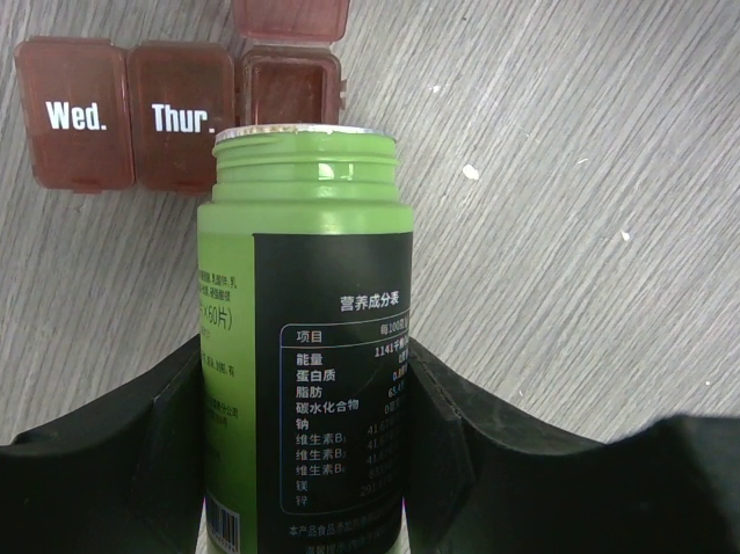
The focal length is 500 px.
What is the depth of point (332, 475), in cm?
10.0
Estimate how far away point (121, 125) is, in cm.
13.6
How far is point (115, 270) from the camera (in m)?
0.17
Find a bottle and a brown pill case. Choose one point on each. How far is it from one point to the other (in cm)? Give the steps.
Bottle: pixel (306, 223), depth ≈ 9.2 cm
Brown pill case: pixel (129, 109), depth ≈ 13.5 cm
Difference across the image ≈ 6.0 cm
Depth difference = 13.5 - 9.2 = 4.3 cm
Total distance = √(difference across the image² + depth difference²) = √(6.0² + 4.3²) = 7.4 cm
